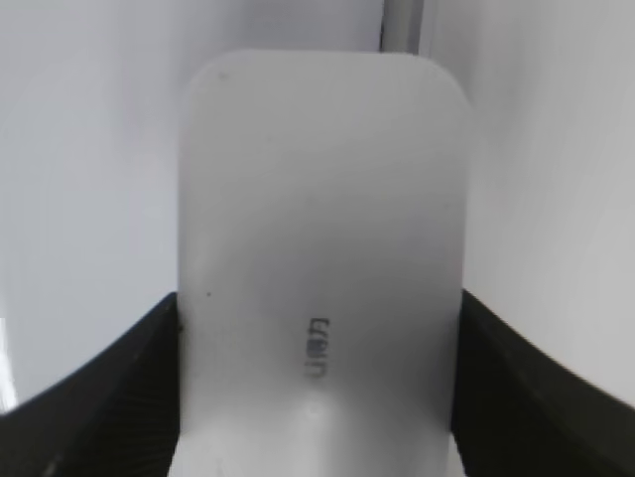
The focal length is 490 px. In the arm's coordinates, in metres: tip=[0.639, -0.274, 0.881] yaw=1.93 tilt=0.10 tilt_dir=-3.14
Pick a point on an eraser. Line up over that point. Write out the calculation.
Eraser: at (322, 249)
Going straight down, the gripper lands at: (315, 322)
Offset right in the image ≈ 0.002 m
Offset up in the image ≈ 0.024 m
Image right, in the arm's axes = (cos(yaw), sin(yaw)) = (cos(1.93), sin(1.93)) = (-0.352, 0.936)
Image up, in the arm's axes = (-sin(yaw), cos(yaw)) = (-0.936, -0.352)
Move = offset right * image right + offset up * image up = 0.002 * (-0.352, 0.936) + 0.024 * (-0.936, -0.352) = (-0.023, -0.007) m
Target = tip + move = (0.639, -0.274) + (-0.023, -0.007) = (0.616, -0.281) m
Length of the move = sqrt((-0.023)^2 + (-0.007)^2) = 0.024 m
Lined up before the move (within 0.02 m)? 0.024 >= 0.02, so no
